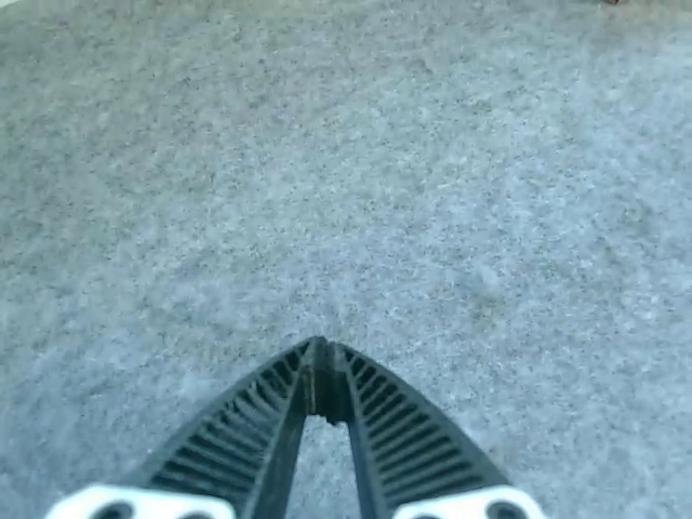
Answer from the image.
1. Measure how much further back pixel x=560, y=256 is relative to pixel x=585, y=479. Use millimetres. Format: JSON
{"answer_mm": 39}
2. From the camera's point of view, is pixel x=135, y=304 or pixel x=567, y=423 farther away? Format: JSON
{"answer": "pixel x=135, y=304"}
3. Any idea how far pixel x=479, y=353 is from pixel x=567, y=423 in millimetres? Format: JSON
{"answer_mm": 35}
